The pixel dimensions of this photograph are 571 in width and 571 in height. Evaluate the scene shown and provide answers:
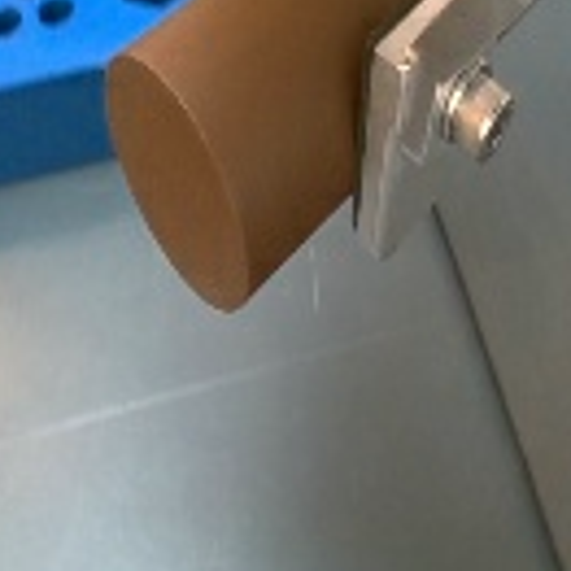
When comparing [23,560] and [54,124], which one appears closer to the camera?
[23,560]

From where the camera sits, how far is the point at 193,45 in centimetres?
11.1

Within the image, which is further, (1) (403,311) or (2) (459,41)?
(1) (403,311)

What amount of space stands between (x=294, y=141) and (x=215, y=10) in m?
0.022

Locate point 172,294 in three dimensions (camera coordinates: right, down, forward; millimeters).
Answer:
(-55, 3, 331)

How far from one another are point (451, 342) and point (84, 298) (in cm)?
17.6

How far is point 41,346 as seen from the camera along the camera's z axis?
31.8 cm

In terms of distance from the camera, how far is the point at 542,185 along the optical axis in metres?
0.301

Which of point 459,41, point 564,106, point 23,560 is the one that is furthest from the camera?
point 564,106

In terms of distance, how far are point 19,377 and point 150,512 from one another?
81 millimetres

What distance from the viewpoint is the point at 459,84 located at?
0.106 meters

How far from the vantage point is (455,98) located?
107mm

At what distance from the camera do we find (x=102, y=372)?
313 mm

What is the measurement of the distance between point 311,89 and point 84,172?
275mm

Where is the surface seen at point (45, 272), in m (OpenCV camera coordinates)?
(-0.119, -0.005, 0.337)

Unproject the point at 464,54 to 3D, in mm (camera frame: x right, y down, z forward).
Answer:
(28, -27, 107)

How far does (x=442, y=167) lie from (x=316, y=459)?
18.7cm

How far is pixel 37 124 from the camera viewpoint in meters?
0.341

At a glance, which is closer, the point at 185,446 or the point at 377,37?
the point at 377,37

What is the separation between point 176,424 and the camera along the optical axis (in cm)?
30.2

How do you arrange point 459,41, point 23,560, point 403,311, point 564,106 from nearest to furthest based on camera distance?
point 459,41 < point 23,560 < point 564,106 < point 403,311

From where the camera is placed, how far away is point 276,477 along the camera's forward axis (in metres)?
0.291

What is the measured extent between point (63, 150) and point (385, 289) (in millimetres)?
177
